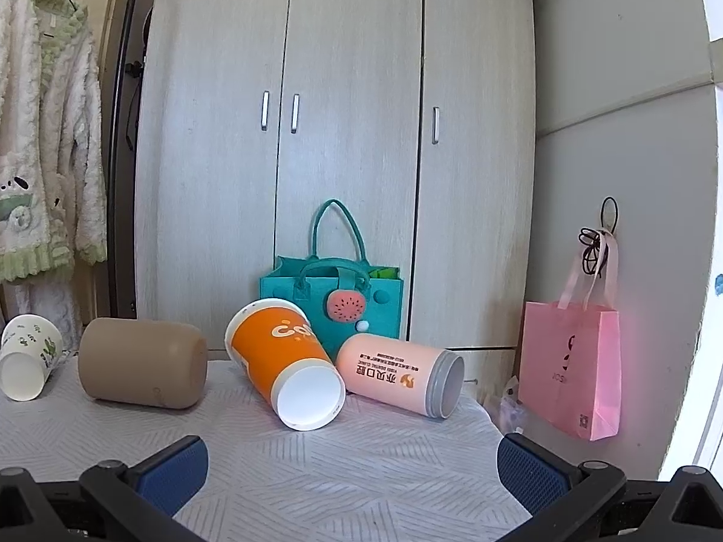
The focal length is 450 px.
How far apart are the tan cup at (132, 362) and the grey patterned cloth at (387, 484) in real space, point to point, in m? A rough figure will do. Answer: Around 0.23 m, point to point.
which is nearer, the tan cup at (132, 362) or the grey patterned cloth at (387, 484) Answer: The grey patterned cloth is nearer.
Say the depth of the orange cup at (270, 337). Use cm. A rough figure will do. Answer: The camera is 39 cm from the orange cup at (270, 337).
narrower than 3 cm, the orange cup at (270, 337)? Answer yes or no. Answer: No.
